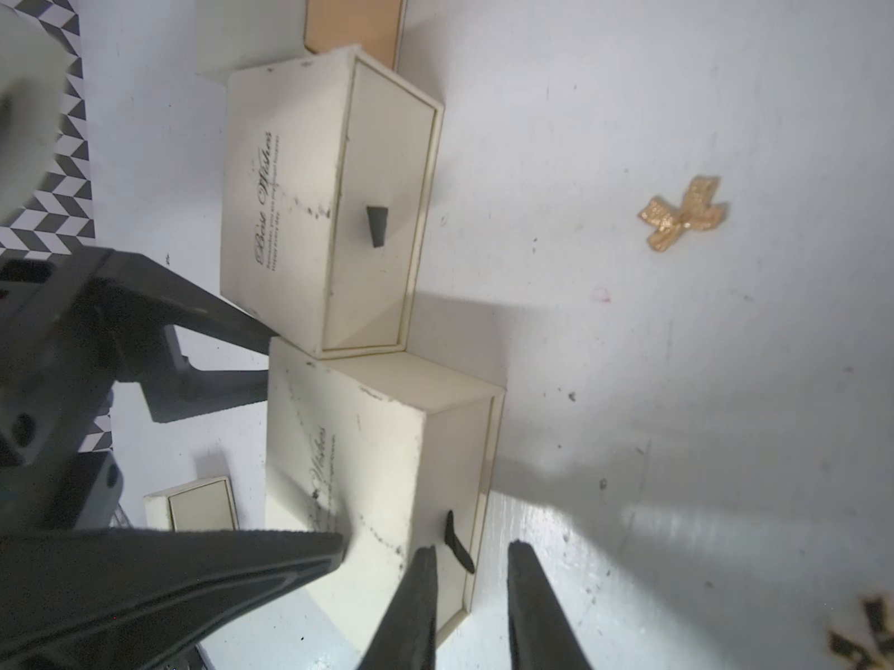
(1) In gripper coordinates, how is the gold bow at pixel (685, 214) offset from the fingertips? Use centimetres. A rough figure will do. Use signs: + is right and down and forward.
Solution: [5, -7, 2]
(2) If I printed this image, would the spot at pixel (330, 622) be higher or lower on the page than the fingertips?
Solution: lower
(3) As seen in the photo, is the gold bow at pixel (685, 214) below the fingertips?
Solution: no
